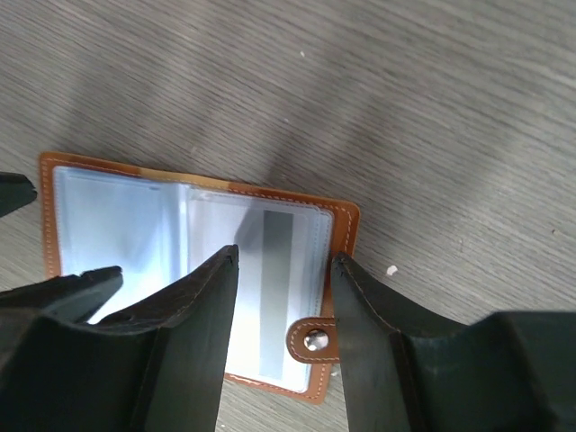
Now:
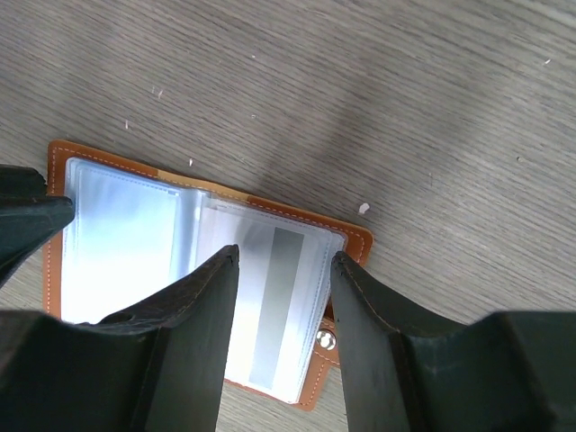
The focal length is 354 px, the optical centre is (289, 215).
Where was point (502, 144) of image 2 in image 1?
[535, 217]
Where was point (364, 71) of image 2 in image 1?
[398, 141]
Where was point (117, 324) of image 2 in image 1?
on the gripper
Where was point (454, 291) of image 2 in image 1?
hidden
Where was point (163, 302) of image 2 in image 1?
on the gripper
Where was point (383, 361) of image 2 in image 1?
on the gripper
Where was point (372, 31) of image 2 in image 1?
[406, 104]
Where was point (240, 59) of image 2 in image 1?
[276, 124]
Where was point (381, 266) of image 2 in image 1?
hidden
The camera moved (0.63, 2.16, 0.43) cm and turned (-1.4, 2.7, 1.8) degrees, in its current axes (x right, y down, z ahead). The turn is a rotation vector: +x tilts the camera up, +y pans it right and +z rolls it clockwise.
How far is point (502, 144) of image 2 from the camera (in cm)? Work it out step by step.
Same point in image 1: (535, 217)
Lens distortion: small
With the camera's turn undone = (535, 217) rotated by (1.4, -2.7, -1.8) degrees = (511, 201)
Shift in y = 201 - 144 = 57 px
Pixels from centre = 201 - 215 = -14 px
Depth = (focal length × move down - pixels from centre × move ahead) / shift = (354 × 2.16 - (-14) × 0.43) / 57 = (764.64 - (-6.02)) / 57 = 770.66 / 57 = 13.5 cm
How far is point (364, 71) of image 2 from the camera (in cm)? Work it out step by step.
Same point in image 1: (398, 141)
Lens distortion: small
With the camera's turn undone = (398, 141) rotated by (1.4, -2.7, -1.8) degrees = (378, 130)
Shift in y = 130 - 71 = 59 px
Pixels from centre = 130 - 215 = -85 px
Depth = (focal length × move down - pixels from centre × move ahead) / shift = (354 × 2.16 - (-85) × 0.43) / 59 = (764.64 - (-36.55)) / 59 = 801.19 / 59 = 13.6 cm
